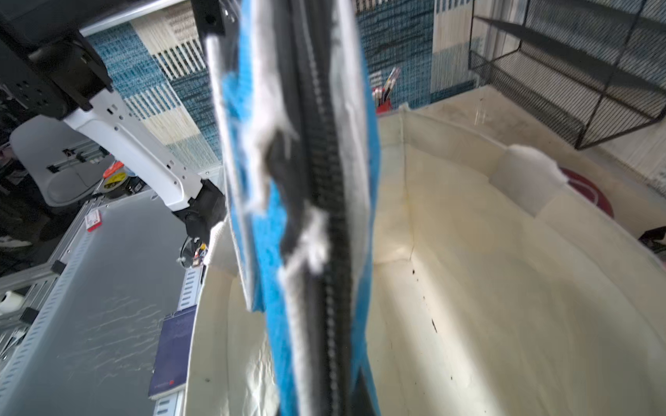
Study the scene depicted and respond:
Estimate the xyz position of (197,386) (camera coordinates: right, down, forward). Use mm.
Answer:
(-91, 111, 172)

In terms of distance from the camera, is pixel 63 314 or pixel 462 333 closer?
pixel 462 333

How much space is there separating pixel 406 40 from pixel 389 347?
2.203 feet

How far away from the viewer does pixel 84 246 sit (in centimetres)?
69.0

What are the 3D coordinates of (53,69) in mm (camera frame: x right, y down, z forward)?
(-337, -156, 294)

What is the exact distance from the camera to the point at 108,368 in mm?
457

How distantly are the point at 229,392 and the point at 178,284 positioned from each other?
1.440 ft

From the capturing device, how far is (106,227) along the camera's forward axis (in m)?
0.719

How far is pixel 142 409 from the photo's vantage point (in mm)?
404

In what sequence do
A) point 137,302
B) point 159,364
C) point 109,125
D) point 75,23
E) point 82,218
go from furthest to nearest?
point 82,218 → point 137,302 → point 159,364 → point 109,125 → point 75,23

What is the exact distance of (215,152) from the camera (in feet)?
2.594

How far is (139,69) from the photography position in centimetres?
60.6

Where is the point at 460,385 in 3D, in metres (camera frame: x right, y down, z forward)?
(0.160, 0.209, 0.343)

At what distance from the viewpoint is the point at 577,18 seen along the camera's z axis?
1.648ft

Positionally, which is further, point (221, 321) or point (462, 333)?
point (462, 333)

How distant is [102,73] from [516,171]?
49.7 centimetres

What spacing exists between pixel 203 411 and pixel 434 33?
2.703ft

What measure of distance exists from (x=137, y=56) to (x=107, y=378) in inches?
24.98

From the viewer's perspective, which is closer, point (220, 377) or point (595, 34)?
point (220, 377)

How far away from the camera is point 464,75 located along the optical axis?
76.5cm

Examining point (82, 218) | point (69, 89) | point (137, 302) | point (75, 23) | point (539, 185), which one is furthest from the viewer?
point (82, 218)

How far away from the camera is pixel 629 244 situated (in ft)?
0.480

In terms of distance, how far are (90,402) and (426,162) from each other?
2.074ft
